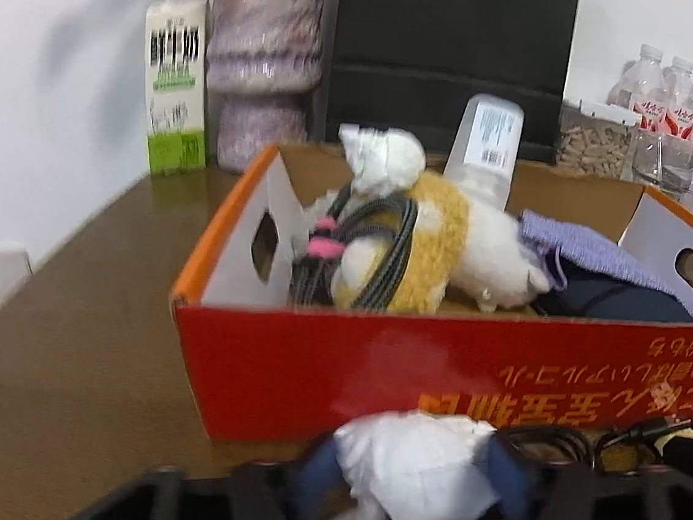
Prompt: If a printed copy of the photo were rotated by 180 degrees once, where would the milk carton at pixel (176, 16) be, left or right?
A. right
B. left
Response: A.

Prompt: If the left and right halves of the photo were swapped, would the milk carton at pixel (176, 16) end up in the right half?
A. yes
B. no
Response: A.

